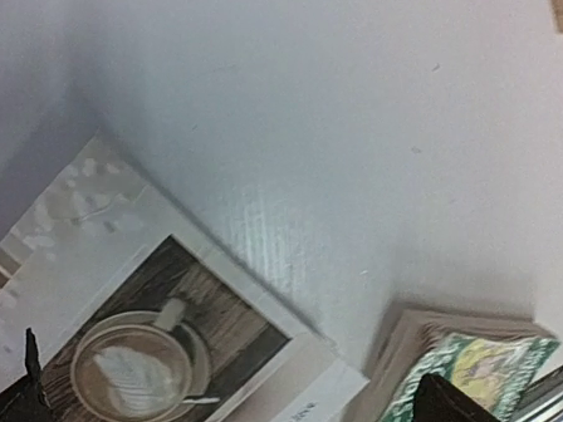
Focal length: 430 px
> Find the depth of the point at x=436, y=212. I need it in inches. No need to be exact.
roughly 12 inches
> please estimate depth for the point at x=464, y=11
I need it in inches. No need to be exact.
roughly 11 inches
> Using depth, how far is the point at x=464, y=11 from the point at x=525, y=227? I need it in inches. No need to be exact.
roughly 8 inches
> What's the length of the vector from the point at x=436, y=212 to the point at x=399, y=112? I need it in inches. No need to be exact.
roughly 3 inches
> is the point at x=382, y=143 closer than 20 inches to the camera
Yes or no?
yes
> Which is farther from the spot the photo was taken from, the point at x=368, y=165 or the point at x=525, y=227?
the point at x=525, y=227
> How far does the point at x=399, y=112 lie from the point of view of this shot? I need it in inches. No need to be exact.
roughly 11 inches
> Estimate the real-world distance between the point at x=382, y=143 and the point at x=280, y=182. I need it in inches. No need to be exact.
roughly 3 inches
